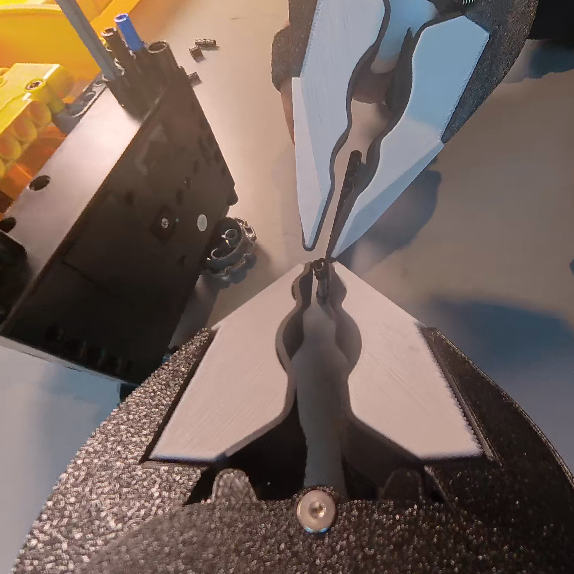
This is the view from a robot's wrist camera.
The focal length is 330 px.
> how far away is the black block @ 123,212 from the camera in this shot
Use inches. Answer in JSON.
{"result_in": 4.4}
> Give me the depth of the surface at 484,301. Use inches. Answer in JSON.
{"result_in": 6.5}
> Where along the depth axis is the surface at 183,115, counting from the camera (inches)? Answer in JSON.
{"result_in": 5.2}
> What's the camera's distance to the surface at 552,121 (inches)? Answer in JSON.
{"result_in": 8.0}
